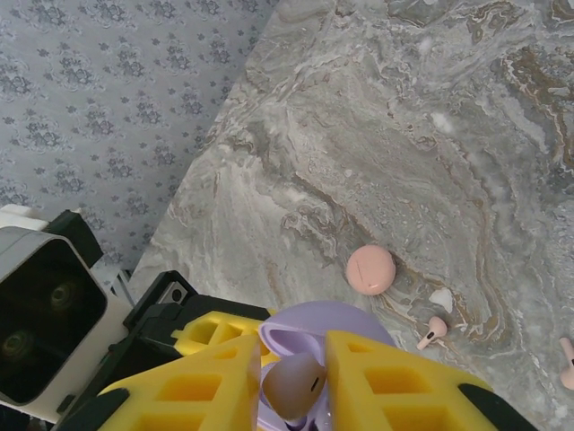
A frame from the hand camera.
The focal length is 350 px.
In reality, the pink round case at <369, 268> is 4.8 centimeters wide.
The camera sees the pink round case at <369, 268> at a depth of 33.8 centimeters.
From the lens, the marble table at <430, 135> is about 36.5 centimeters away.
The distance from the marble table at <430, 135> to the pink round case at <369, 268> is 15.4 centimeters.
